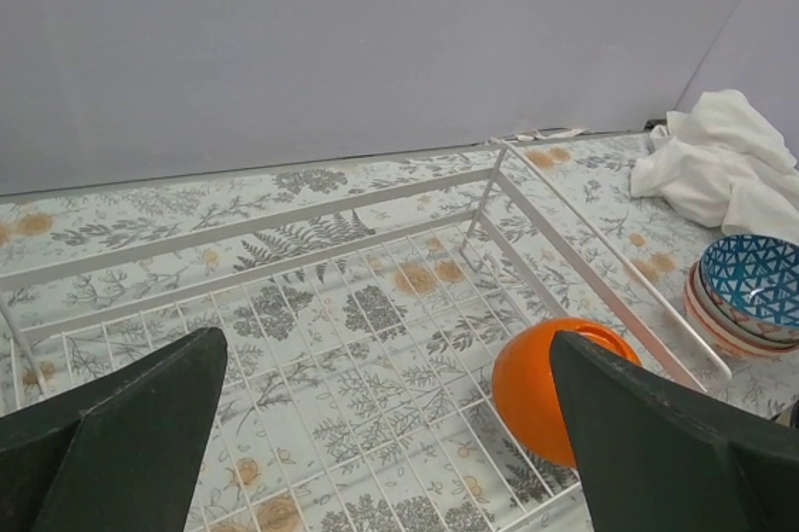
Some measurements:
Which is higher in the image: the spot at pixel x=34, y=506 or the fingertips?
The fingertips are higher in the image.

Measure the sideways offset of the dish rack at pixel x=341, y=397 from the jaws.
0.040 meters left.

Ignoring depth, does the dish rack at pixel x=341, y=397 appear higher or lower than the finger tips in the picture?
The dish rack at pixel x=341, y=397 is lower in the picture.

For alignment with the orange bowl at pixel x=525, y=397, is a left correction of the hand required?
No.

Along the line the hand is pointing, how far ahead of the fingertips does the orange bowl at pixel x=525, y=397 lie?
Still 0.101 meters.

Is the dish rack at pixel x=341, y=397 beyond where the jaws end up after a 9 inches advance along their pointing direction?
No.

